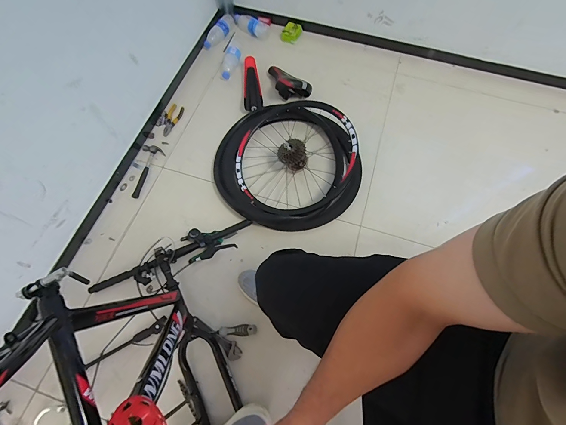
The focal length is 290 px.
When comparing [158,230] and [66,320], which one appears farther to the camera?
[158,230]

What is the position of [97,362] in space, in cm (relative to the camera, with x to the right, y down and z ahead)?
(-51.9, 42.1, 80.4)

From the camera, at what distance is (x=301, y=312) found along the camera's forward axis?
455mm

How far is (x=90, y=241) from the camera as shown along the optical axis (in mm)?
995

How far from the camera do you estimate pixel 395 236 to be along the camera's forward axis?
1.037 metres

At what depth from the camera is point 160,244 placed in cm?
95.3

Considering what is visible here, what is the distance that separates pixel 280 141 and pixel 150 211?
55.0cm

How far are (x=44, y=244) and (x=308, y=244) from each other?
82.3 cm

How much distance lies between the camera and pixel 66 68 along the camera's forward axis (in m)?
0.768

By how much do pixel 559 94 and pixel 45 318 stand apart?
1841 mm

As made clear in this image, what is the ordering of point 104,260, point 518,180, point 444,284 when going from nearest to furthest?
point 444,284, point 104,260, point 518,180

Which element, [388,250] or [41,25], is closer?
[41,25]

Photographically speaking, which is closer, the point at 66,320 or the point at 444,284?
the point at 444,284

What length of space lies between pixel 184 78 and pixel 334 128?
2.342 ft

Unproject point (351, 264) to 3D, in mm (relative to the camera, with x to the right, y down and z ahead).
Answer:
(113, 86, 473)

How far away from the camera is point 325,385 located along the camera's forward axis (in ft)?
1.191

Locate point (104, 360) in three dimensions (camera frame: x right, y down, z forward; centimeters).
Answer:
(-51.4, 42.7, 82.8)

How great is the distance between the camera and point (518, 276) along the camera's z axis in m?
0.207

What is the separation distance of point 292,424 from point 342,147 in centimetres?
94.3

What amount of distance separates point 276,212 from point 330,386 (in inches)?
26.94

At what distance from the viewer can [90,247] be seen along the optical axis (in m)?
0.982

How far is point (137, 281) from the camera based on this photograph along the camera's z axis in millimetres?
913

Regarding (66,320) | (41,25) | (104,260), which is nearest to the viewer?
(66,320)
